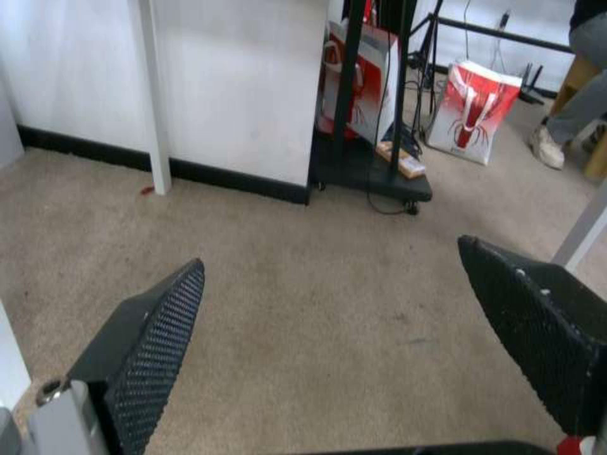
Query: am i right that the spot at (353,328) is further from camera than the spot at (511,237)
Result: No
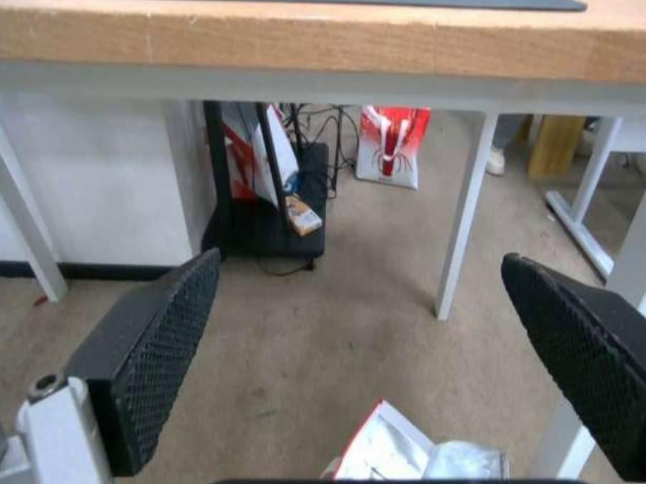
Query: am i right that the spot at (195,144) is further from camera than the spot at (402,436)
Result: Yes
